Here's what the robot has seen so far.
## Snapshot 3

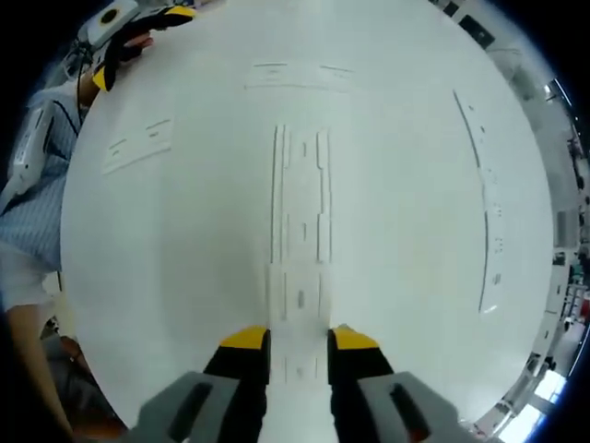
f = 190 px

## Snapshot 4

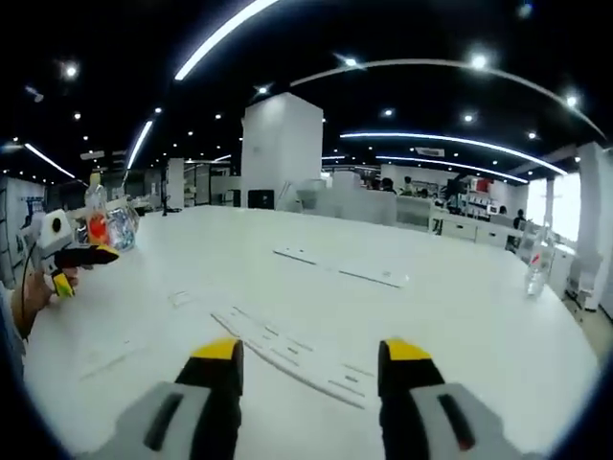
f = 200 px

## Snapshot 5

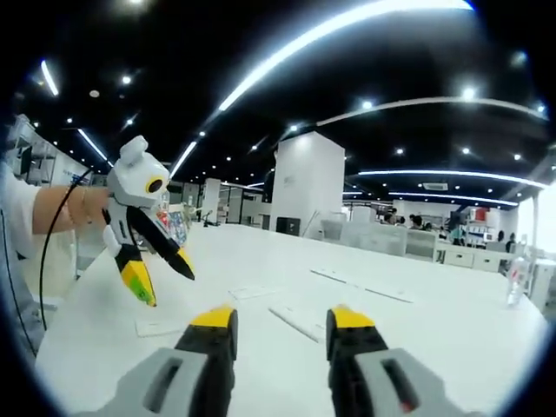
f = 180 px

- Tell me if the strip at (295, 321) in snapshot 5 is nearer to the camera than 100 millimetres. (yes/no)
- No
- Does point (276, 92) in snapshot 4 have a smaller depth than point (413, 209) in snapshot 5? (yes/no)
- Yes
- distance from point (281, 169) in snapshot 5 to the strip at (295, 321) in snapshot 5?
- 3435 millimetres
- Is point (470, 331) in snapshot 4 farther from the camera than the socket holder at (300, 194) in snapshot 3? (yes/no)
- Yes
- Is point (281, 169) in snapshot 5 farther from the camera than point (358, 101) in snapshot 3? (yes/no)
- Yes
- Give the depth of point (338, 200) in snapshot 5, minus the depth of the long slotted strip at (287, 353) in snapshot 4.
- 3244 millimetres
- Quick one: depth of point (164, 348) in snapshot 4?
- 148 millimetres
